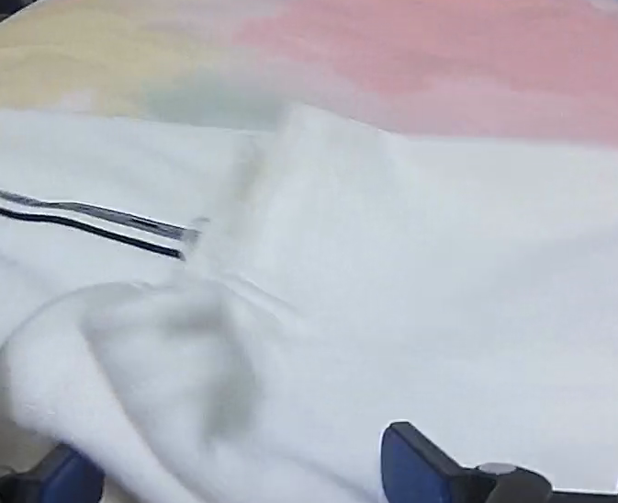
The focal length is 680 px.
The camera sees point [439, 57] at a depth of 46 cm.
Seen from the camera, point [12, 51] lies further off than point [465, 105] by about 13 cm.
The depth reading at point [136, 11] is 55 cm.
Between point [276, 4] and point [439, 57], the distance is 15 cm.
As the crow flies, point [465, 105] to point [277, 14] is 18 cm.
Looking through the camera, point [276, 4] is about 53 cm away.
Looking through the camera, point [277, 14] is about 52 cm away.
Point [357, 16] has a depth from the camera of 51 cm.
